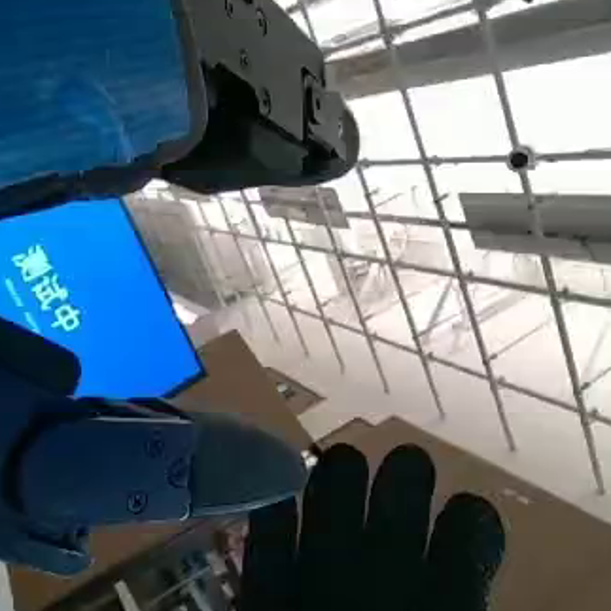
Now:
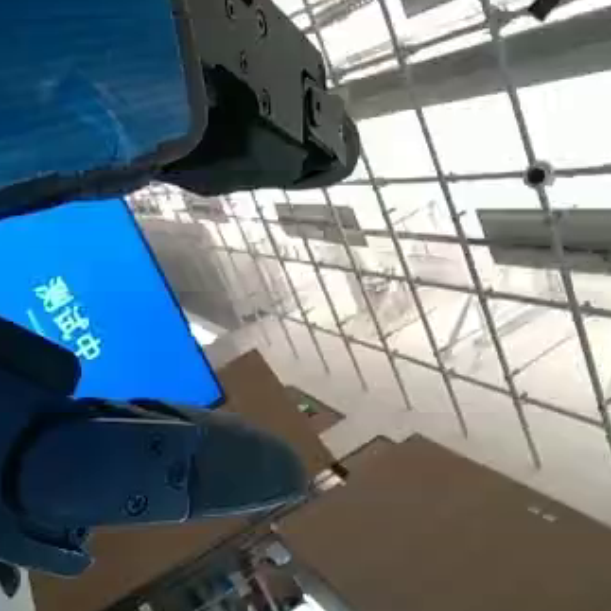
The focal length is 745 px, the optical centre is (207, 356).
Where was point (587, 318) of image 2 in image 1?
[565, 304]
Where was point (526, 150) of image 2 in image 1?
[510, 134]
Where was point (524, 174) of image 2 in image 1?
[507, 159]
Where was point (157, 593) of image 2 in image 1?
[133, 572]
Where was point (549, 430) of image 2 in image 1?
[524, 414]
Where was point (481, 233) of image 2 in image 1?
[462, 217]
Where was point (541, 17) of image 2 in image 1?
[529, 0]
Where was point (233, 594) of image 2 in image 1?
[208, 573]
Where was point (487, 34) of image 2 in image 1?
[474, 16]
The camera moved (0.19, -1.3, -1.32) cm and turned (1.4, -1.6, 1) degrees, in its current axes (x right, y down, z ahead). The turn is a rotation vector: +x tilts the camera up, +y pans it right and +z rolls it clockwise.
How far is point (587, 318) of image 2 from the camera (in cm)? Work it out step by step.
Same point in image 1: (565, 304)
Lens distortion: small
Corrected for the turn = (565, 304) rotated by (-1.4, 1.6, -1) degrees = (590, 315)
Shift in x = 590 − 587 = 3 px, too small to triangulate
Estimated depth ≈ 323.6 cm
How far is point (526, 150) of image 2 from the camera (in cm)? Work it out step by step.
Same point in image 1: (510, 134)
Lens distortion: small
Corrected for the turn = (510, 134) rotated by (-1.4, 1.6, -1) degrees = (528, 146)
Shift in y = 146 − 150 = -4 px, too small to triangulate
Estimated depth ≈ 287.9 cm
